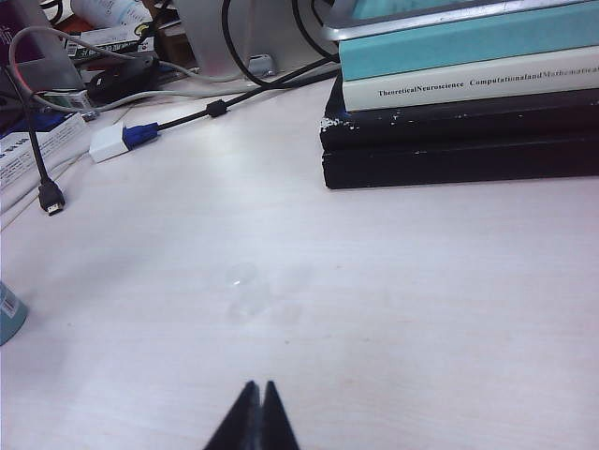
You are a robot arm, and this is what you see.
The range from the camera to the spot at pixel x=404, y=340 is 224 mm.
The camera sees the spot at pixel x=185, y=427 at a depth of 215 mm.
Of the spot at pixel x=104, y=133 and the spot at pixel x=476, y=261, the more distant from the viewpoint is the spot at pixel x=104, y=133.
